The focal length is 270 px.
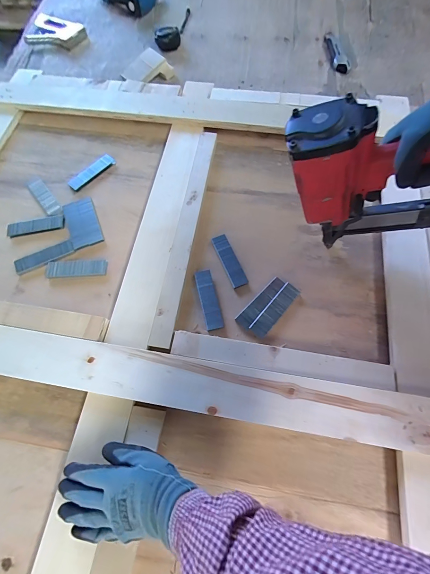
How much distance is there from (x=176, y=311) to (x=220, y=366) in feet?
0.380

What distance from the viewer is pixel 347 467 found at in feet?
1.215

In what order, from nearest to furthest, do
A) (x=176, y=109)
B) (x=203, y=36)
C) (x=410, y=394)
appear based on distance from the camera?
(x=410, y=394) < (x=176, y=109) < (x=203, y=36)

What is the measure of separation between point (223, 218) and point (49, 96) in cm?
50.7

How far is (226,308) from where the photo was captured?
17.86 inches

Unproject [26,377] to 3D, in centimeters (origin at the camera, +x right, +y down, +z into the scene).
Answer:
(-27.7, 13.3, 39.2)

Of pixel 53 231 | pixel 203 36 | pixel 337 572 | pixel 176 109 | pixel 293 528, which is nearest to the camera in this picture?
pixel 337 572

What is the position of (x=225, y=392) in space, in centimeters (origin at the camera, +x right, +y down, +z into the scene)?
(1.5, 14.9, 37.6)

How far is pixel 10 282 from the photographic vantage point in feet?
1.569

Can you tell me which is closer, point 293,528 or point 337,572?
point 337,572

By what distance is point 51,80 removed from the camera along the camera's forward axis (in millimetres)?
636

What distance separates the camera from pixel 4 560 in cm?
34.3

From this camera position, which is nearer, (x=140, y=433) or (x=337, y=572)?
(x=337, y=572)

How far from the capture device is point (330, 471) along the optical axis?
0.369 m

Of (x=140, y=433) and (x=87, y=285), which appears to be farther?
(x=87, y=285)

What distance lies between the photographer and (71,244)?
50.3 centimetres

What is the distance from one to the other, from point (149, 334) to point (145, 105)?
1.643 ft

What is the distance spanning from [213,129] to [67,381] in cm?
56.0

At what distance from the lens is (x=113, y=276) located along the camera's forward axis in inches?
19.01

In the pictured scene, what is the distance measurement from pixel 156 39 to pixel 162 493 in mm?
991

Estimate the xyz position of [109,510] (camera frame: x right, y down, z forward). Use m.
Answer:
(-0.117, 0.248, 0.296)

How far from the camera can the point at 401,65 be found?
679 millimetres

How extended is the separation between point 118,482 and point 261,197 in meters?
0.509
